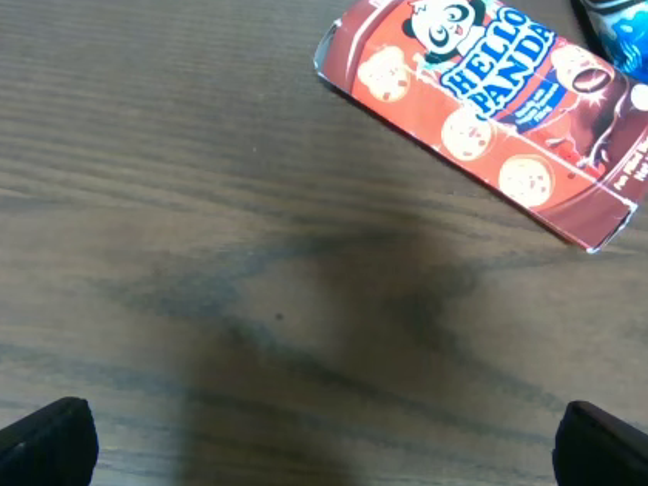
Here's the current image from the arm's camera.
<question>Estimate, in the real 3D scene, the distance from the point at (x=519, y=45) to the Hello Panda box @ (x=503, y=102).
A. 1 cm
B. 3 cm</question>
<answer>B</answer>
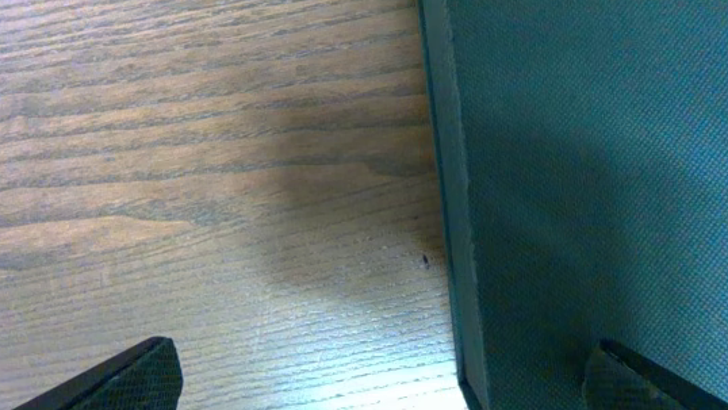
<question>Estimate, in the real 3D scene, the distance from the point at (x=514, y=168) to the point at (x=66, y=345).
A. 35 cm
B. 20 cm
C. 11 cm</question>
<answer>B</answer>
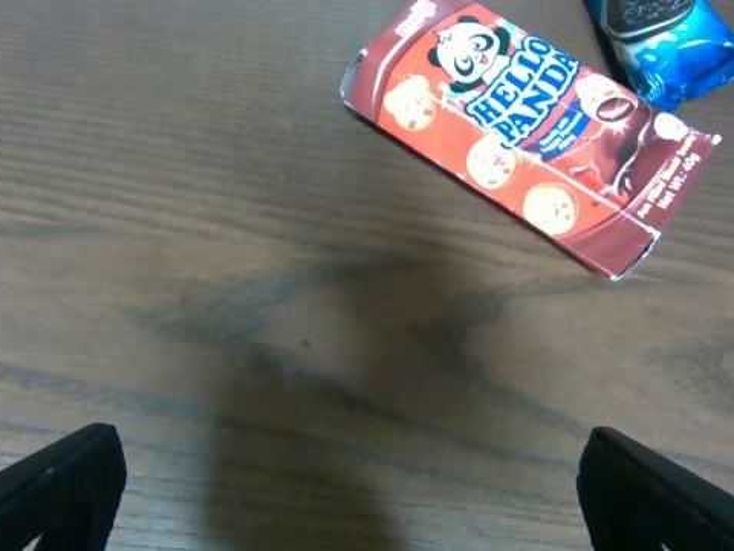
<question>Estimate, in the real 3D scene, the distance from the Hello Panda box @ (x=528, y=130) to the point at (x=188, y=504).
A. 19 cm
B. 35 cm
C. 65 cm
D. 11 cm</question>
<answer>A</answer>
